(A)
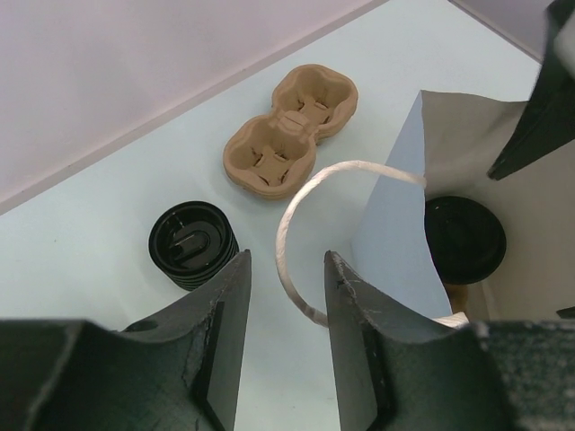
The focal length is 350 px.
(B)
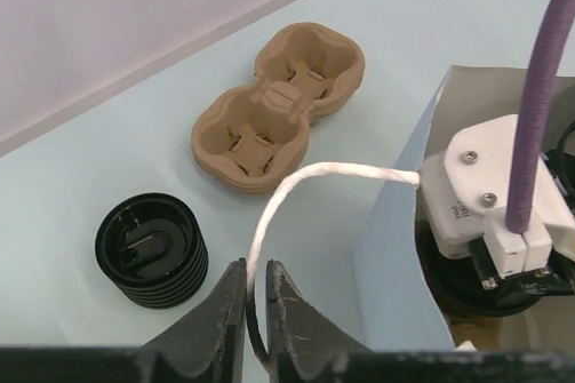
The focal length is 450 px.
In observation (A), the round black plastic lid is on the right.
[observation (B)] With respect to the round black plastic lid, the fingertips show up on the right side of the frame.
